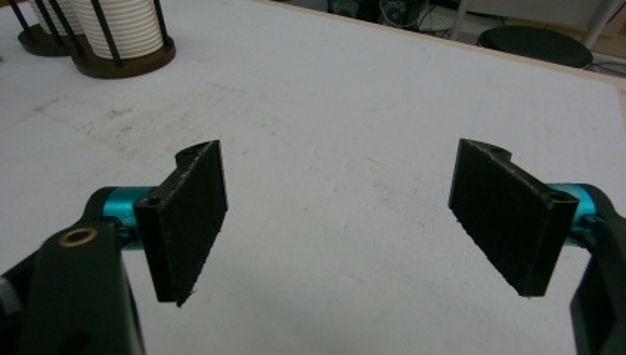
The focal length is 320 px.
How big is the depth gap between the spot at <124, 90> and the spot at <33, 265>? A rough figure will do. Tell me briefly. -> 26 cm, approximately.
closest to cam between the spot at <415, 120> and the spot at <296, 207>? Tell me briefly. -> Going with the spot at <296, 207>.
What's the distance to the spot at <96, 151> from the camera position? A rough figure will do. Tell me briefly. -> About 25 cm from the camera.
Compute the depth of the spot at <121, 108> in camera coordinates. A rough figure will do. Tell me briefly. -> I'd estimate 30 cm.
